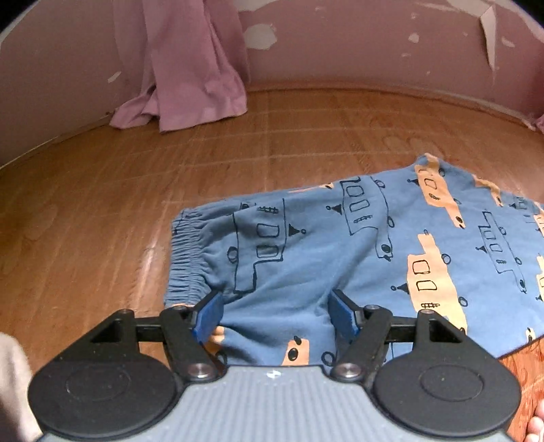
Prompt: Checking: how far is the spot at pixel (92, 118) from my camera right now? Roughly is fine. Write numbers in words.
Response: Forty-six centimetres.

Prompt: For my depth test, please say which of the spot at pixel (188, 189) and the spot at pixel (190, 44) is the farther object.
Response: The spot at pixel (190, 44).

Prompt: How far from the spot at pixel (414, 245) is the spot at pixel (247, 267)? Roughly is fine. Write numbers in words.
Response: Thirteen centimetres.

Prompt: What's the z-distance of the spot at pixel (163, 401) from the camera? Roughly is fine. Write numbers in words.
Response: Four centimetres.

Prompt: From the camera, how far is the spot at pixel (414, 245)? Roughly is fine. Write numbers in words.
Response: Seventeen centimetres.

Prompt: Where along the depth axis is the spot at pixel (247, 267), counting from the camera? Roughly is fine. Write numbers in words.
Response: Seventeen centimetres.

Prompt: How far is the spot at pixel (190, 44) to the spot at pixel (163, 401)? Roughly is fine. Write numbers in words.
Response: Forty-eight centimetres.

